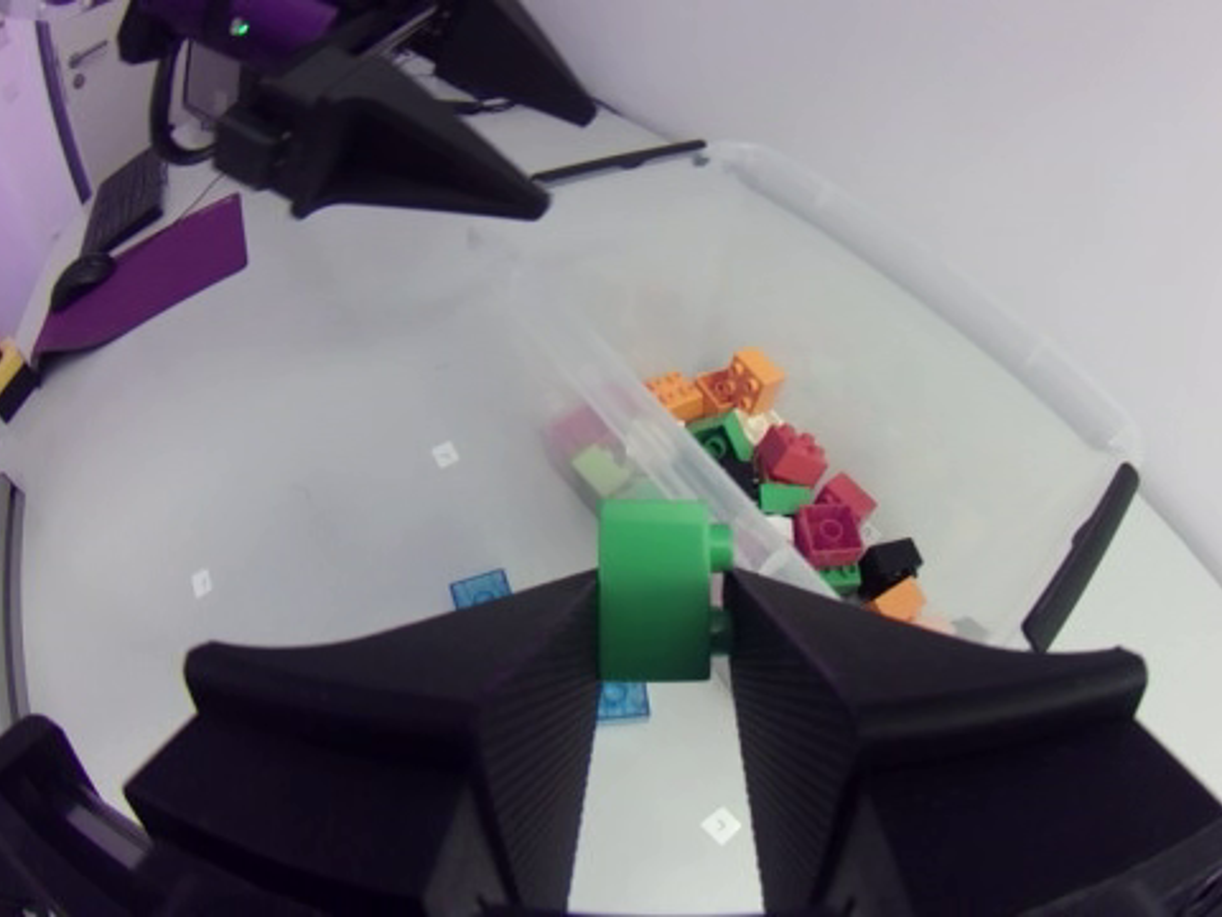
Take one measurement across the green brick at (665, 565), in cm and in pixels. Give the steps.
True span ~ 3.3 cm
Edge pixels: (663, 500), (669, 681)
Span in pixels = sqrt((669 - 663)**2 + (681 - 500)**2) = 181 px
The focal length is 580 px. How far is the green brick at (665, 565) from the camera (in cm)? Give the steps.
Distance = focal length * true span / span in pixels = 580 * 3.3 / 181 = 10.6 cm
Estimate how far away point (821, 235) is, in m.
0.304
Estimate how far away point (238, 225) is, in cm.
53.9
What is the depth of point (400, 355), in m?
0.420
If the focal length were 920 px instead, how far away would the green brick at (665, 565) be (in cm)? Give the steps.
Distance = focal length * true span / span in pixels = 920 * 3.3 / 181 = 16.8 cm
